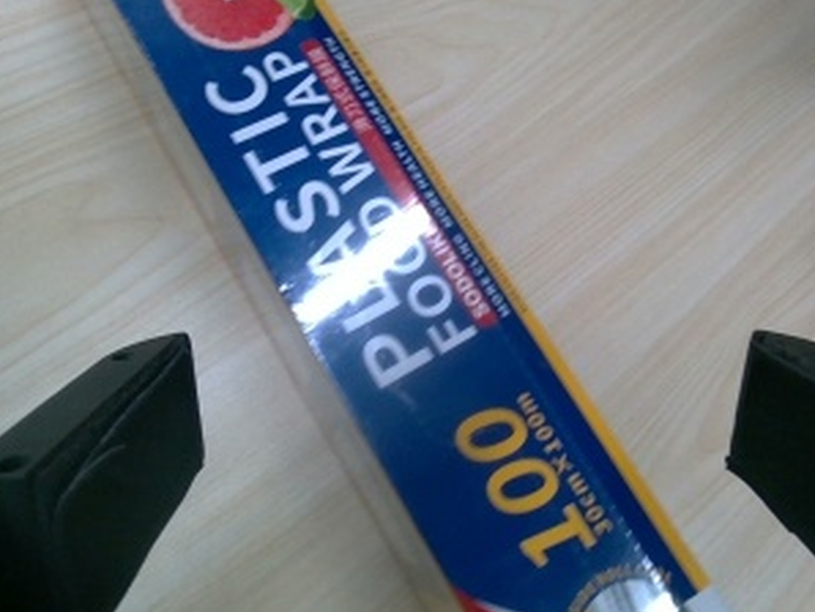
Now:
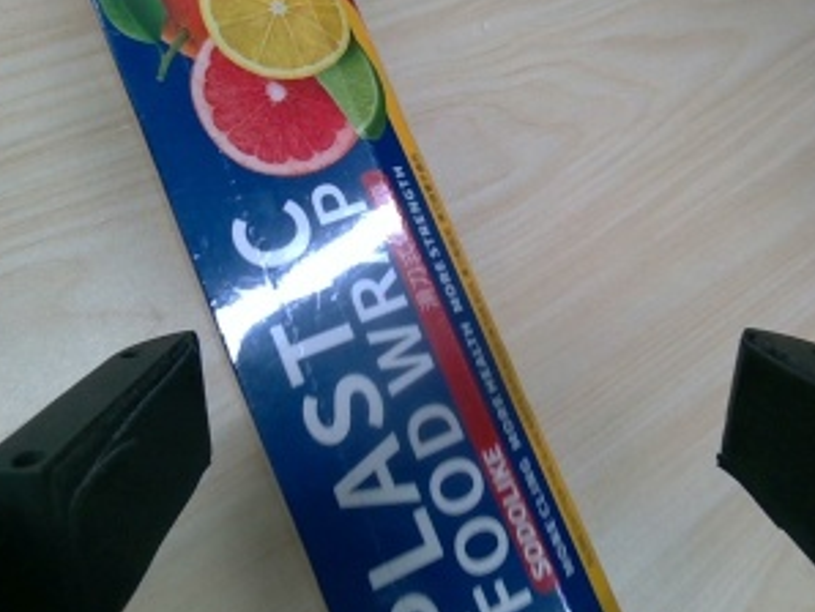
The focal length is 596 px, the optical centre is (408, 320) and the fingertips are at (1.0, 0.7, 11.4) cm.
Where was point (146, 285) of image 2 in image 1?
[149, 196]
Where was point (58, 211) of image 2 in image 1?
[70, 147]
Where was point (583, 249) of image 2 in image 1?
[514, 139]
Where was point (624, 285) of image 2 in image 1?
[554, 165]
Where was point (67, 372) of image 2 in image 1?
[92, 269]
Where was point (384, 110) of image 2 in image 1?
[312, 0]
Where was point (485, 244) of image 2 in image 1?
[430, 140]
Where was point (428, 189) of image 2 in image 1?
[354, 54]
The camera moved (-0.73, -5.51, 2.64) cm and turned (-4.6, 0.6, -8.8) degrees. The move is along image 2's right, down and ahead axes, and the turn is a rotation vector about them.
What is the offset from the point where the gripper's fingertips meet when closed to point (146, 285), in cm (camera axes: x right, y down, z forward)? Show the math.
Same point in image 1: (149, 196)
Lens distortion: small
With the camera's turn undone = (149, 196) rotated by (4.6, -0.6, 8.8) degrees = (162, 104)
Disparity in y = 104 - 285 = -181 px
Pixels from centre = 104 - 320 = -216 px
Depth = (focal length * move down - pixels from centre * move ahead) / disparity = (596 * (-5.51) - (-216) * 2.64) / (-181) = (-3283.96 - (-570.24)) / (-181) = -2713.72 / (-181) = 15.0 cm
Right of the camera = (x - centre x) * depth / focal length = (146 - 408) * 15.0 / 596 = -6.6 cm
Down from the camera = (y - centre y) * depth / focal length = (285 - 320) * 15.0 / 596 = -0.9 cm
From the fingertips = (right, down, depth) - fingertips = (-6.6, -0.9, 15.0) - (1.0, 0.7, 11.4) = (-7.6, -1.6, 3.6) cm
Between the fingers? no
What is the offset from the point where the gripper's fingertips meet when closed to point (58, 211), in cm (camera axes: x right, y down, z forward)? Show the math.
Same point in image 1: (70, 147)
Lens distortion: small
With the camera's turn undone = (70, 147) rotated by (4.6, -0.6, 8.8) degrees = (87, 40)
Disparity in y = 40 - 211 = -171 px
Pixels from centre = 40 - 320 = -280 px
Depth = (focal length * move down - pixels from centre * move ahead) / disparity = (596 * (-5.51) - (-280) * 2.64) / (-171) = (-3283.96 - (-739.2)) / (-171) = -2544.76 / (-171) = 14.9 cm
Right of the camera = (x - centre x) * depth / focal length = (58 - 408) * 14.9 / 596 = -8.8 cm
Down from the camera = (y - centre y) * depth / focal length = (211 - 320) * 14.9 / 596 = -2.7 cm
From the fingertips = (right, down, depth) - fingertips = (-8.8, -2.7, 14.9) - (1.0, 0.7, 11.4) = (-9.8, -3.4, 3.5) cm
Between the fingers? no
